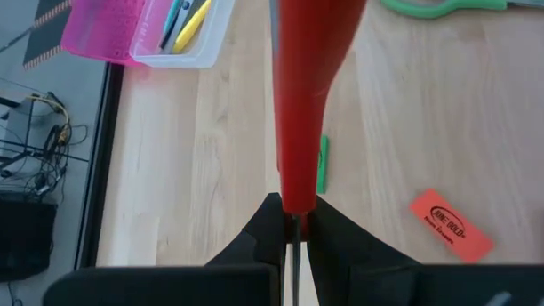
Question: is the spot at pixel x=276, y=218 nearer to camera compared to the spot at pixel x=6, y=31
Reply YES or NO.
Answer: YES.

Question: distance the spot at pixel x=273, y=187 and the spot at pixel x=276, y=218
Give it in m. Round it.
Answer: Roughly 0.18 metres.

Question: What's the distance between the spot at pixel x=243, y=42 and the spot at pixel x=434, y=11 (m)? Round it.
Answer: Roughly 0.19 metres.

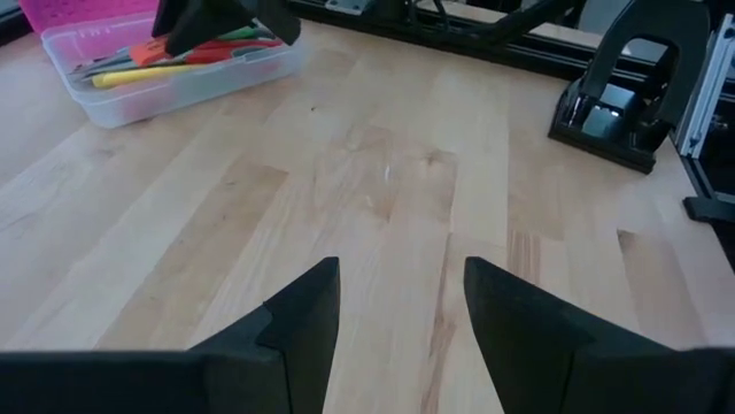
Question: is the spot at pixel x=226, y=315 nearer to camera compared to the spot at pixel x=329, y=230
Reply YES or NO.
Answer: YES.

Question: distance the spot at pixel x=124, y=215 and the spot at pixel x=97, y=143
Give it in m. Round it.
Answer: Roughly 0.09 metres.

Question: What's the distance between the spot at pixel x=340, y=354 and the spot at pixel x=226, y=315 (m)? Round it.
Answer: Roughly 0.07 metres.

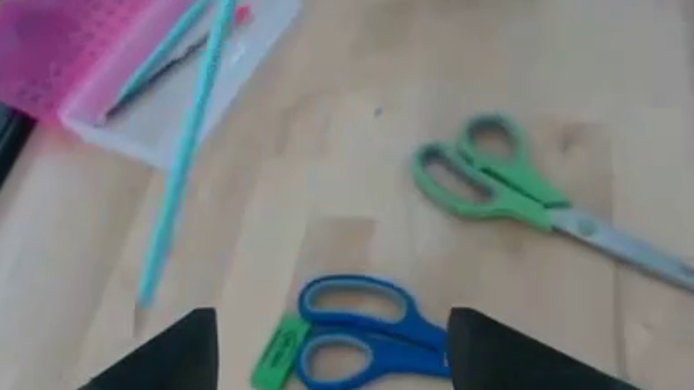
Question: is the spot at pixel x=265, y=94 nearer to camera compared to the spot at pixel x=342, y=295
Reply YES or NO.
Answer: NO.

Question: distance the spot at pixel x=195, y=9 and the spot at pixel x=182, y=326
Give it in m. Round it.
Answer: Roughly 0.51 metres.

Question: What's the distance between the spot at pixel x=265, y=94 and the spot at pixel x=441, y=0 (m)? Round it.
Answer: Roughly 0.16 metres.

